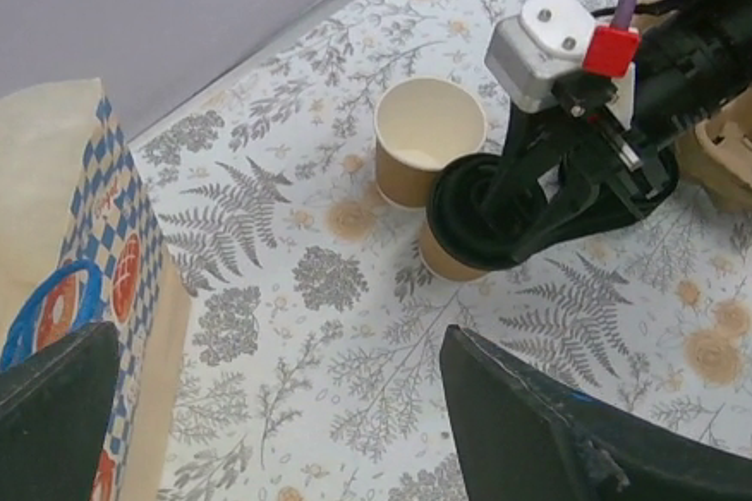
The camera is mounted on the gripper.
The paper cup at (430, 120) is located 422 millimeters from the end effector's fingertips.
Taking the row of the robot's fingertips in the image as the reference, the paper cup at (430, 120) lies above it.
